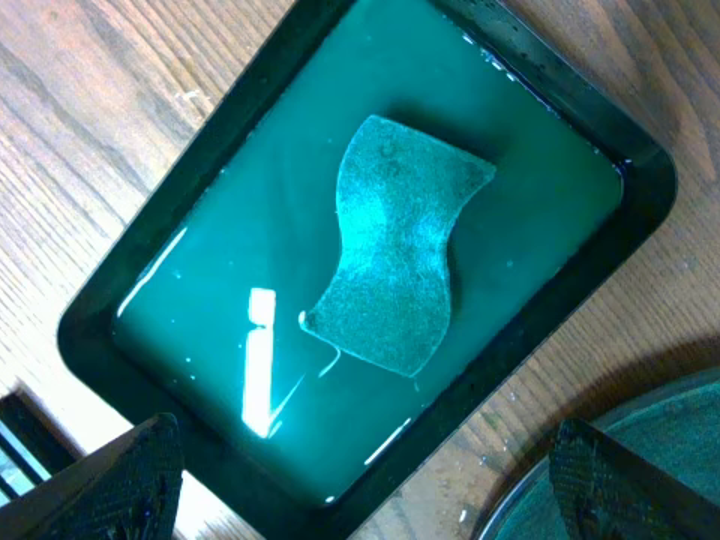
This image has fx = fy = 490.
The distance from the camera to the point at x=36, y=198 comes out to twenty-nine centimetres.
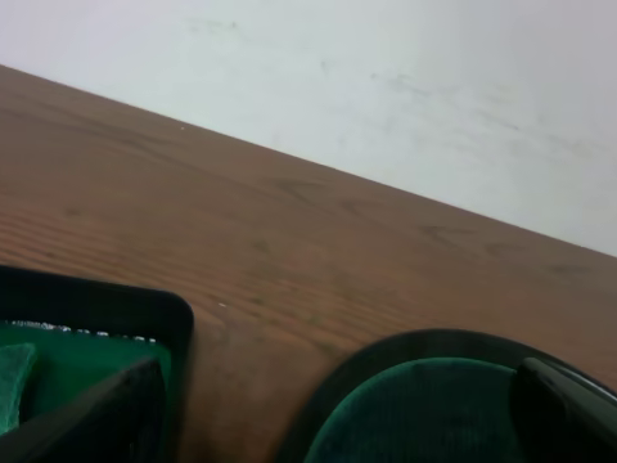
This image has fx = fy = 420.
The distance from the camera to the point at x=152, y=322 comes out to twenty-eight centimetres.
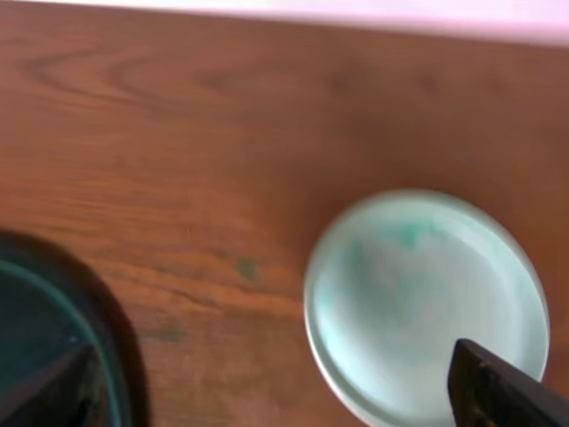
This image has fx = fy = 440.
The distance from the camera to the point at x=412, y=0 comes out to forty-eight centimetres.
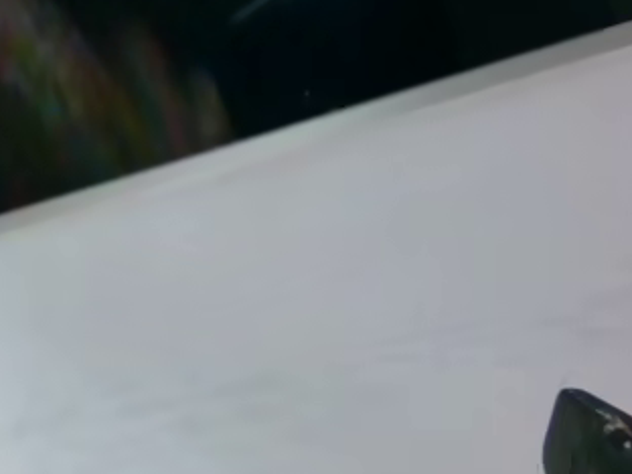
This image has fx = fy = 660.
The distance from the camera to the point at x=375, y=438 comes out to sixty-four centimetres.
